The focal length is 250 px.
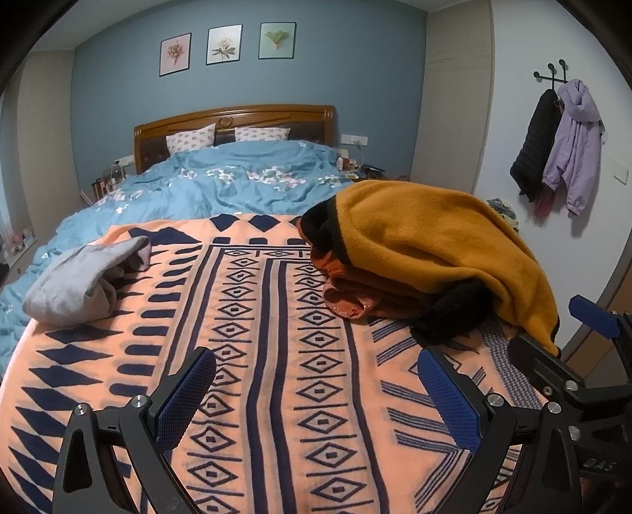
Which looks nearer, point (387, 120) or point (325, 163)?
point (325, 163)

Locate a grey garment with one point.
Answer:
(80, 277)

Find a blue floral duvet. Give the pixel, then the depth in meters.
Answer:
[236,182], 1.080 meters

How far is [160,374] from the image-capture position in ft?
0.646

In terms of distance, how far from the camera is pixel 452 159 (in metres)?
1.682

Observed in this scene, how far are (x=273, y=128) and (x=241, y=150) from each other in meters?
0.441

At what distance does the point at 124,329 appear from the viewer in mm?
238

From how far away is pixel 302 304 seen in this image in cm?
30.4

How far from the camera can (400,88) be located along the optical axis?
1829 mm

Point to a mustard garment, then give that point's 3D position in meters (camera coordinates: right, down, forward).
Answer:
(427, 233), at (0.121, -0.027, 0.245)

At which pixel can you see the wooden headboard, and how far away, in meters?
[236,117], 1.728 meters

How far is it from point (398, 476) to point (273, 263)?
1.073 ft

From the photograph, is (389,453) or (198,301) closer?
(389,453)

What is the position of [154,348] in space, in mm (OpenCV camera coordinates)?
(-187, 101, 222)

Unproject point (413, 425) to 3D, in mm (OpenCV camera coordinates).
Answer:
(88, 148, 169)

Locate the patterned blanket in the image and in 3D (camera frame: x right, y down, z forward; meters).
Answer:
(268, 356), at (-0.050, 0.102, 0.235)

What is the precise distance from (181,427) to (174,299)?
27.4cm

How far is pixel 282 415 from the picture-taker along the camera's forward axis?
181mm

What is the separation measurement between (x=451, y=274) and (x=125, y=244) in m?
0.505

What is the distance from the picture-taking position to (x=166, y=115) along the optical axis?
5.303ft

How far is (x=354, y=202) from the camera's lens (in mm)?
261
